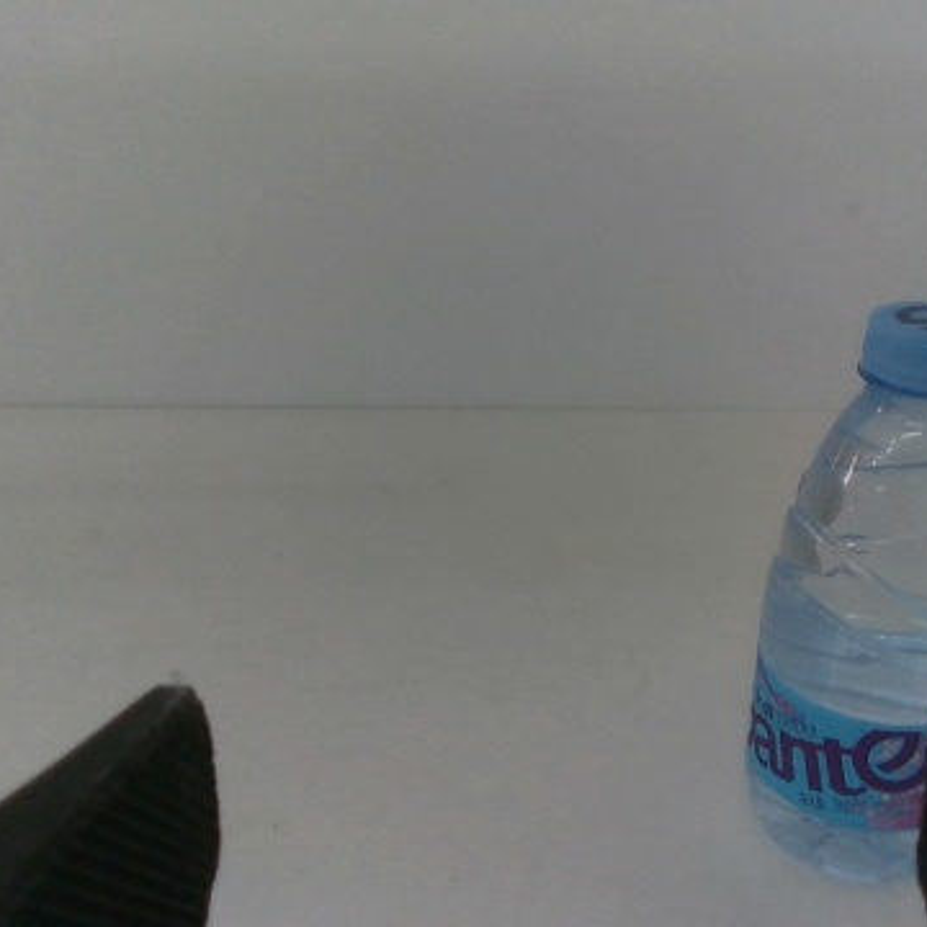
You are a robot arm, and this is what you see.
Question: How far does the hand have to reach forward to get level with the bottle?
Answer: 167mm

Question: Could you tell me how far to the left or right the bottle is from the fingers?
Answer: right: 88mm

